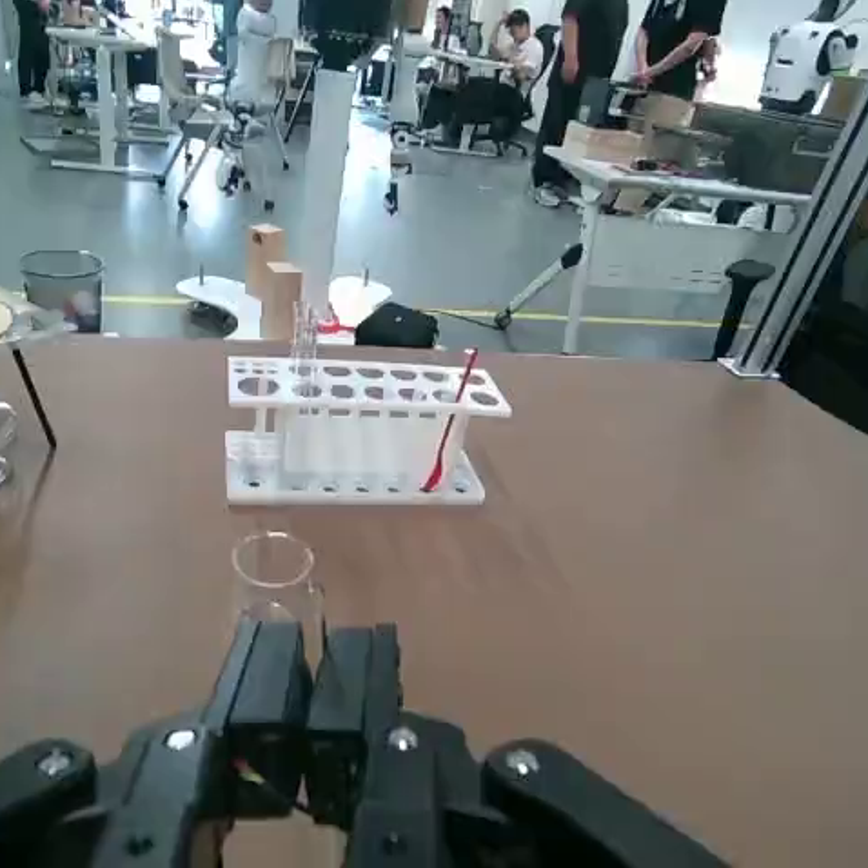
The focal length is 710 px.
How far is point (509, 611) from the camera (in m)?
0.507
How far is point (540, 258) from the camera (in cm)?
396.7
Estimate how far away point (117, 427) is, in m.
0.635
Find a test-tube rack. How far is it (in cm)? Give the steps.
Location: (344, 433)
Edges: (365, 504), (369, 363)
Size in pixels = √((369 - 365)² + (504 - 363)²) = 141 px
True size ≈ 11.8 cm
Depth = focal length · true size / size in pixels = 710 · 11.8 / 141 = 59.4 cm
